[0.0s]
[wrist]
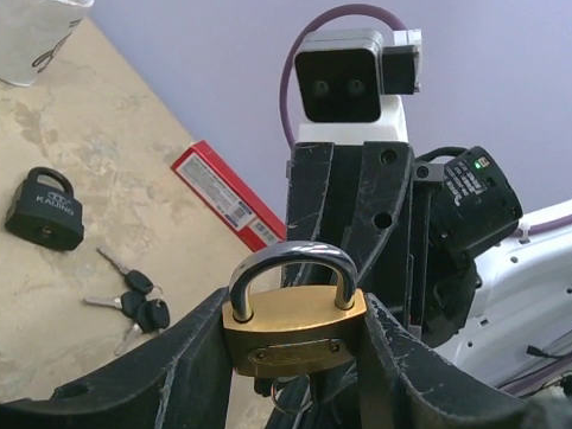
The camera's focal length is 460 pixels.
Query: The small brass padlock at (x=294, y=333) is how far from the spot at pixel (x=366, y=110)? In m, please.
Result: 0.154 m.
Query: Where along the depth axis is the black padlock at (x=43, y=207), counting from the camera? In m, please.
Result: 0.395 m.
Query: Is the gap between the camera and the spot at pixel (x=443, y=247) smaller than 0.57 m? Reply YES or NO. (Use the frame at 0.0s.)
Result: YES.
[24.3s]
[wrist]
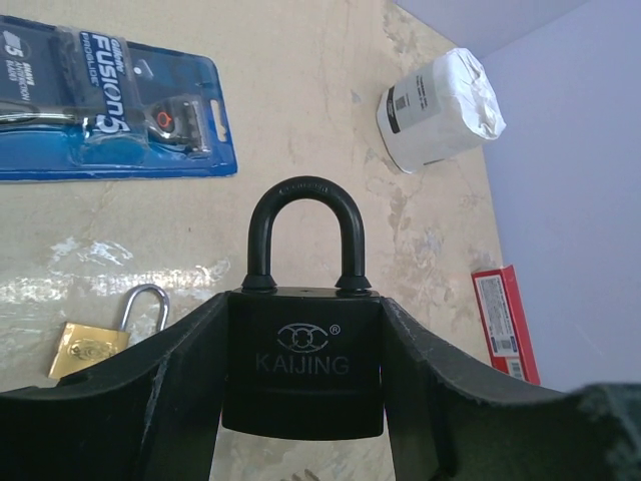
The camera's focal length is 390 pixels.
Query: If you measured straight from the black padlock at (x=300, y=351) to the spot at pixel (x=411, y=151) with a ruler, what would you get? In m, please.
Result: 0.392 m.
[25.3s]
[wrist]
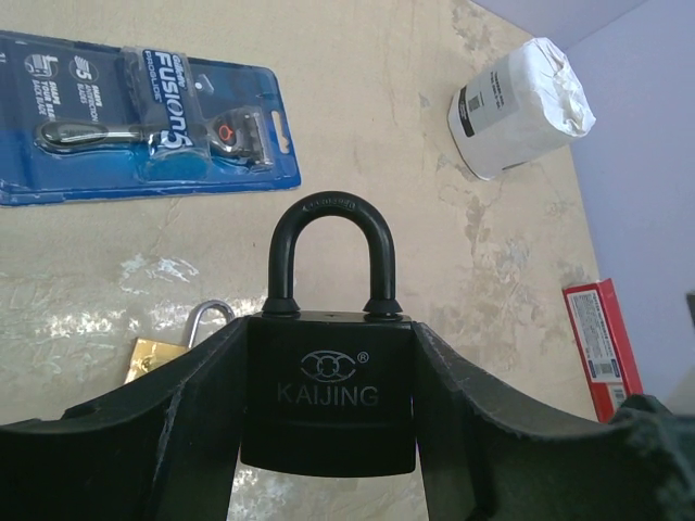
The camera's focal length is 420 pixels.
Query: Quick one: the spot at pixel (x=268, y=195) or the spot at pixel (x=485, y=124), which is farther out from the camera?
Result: The spot at pixel (x=485, y=124).
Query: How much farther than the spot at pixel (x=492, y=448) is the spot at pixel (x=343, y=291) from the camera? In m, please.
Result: 0.286 m.
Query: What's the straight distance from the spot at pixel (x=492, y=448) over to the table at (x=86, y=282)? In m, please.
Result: 0.250 m.
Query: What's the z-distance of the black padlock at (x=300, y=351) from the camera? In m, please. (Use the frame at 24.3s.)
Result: 0.125 m.
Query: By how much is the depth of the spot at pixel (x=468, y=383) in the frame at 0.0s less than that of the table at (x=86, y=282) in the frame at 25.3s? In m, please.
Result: 0.169 m.
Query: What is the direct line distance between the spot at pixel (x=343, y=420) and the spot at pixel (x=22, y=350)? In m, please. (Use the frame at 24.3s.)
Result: 0.196 m.
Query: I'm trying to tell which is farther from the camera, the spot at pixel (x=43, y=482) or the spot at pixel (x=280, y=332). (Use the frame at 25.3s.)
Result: The spot at pixel (x=280, y=332).
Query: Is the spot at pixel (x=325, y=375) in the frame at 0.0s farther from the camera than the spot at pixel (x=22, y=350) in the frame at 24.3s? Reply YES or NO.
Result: NO.
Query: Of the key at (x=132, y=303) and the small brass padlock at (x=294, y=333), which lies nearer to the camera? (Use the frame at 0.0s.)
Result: The small brass padlock.
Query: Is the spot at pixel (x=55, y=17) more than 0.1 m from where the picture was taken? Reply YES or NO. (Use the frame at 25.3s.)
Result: YES.
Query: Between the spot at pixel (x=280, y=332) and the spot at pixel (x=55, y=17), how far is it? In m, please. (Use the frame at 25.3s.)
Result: 0.271 m.
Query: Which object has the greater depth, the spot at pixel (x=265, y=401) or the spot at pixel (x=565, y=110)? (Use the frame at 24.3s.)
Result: The spot at pixel (x=565, y=110).
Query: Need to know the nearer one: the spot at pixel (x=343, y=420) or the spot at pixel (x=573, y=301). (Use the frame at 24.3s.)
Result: The spot at pixel (x=343, y=420).
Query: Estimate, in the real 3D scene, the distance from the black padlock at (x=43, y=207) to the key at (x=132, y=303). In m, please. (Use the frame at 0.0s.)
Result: 0.111 m.
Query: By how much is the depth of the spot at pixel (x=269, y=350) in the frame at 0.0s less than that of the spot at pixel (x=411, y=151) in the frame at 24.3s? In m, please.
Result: 0.356 m.
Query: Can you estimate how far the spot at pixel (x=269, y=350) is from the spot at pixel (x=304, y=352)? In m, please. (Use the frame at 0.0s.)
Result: 0.009 m.
